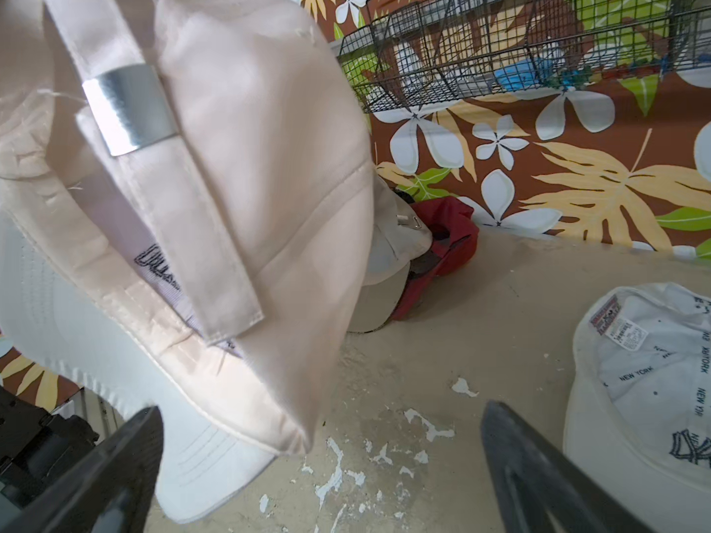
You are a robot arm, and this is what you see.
(1) Suppose the image were accidentally flipped horizontally. Would the metal buckle then show up to the left or right of the hanging white cap at (x=248, y=156)?
Solution: right
(2) If I drag the metal buckle straight away from the hanging white cap at (x=248, y=156), which way does it move in the image, right or left?
Solution: left
